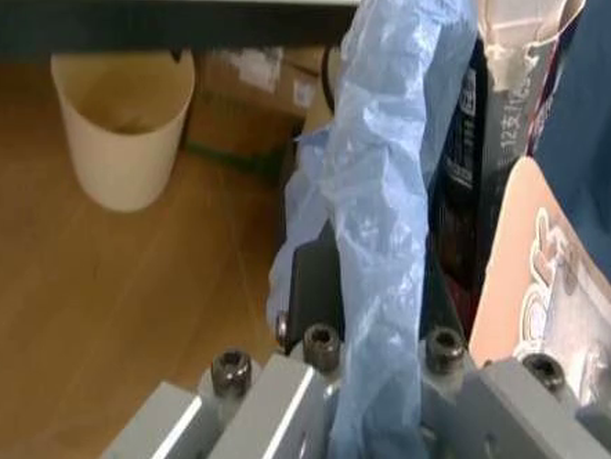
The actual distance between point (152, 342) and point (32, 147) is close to 37.5 centimetres.
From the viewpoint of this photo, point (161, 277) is 89.9 centimetres away.
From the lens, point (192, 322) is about 89.3 centimetres away.
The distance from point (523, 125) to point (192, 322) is 84.4 centimetres.
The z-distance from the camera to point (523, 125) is 11.2 centimetres.
